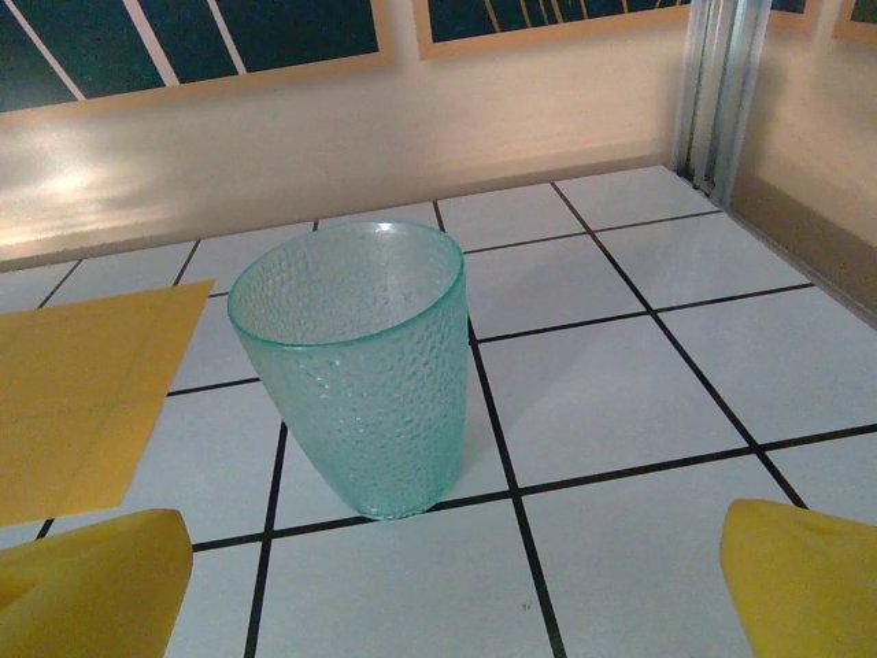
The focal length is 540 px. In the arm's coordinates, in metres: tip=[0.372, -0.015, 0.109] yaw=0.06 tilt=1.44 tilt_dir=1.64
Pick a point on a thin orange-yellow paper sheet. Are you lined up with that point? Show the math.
Thin orange-yellow paper sheet: at (89, 366)
Going straight down, the gripper lands: below the image
Offset right in the image ~ -0.225 m
Offset up in the image ~ 0.202 m
Image right, in the arm's axes = (cos(yaw), sin(yaw)) = (cos(0.06), sin(0.06)) = (0.998, 0.060)
Image up, in the arm's axes = (-sin(yaw), cos(yaw)) = (-0.060, 0.998)
Move = offset right * image right + offset up * image up = -0.225 * (0.998, 0.060) + 0.202 * (-0.060, 0.998) = (-0.237, 0.188) m
Target = tip + move = (0.372, -0.015) + (-0.237, 0.188) = (0.135, 0.173) m
Distance to move = sqrt((-0.237)**2 + 0.188**2) = 0.303 m
Lined up (within 0.02 m)? 0.303 >= 0.02, so no
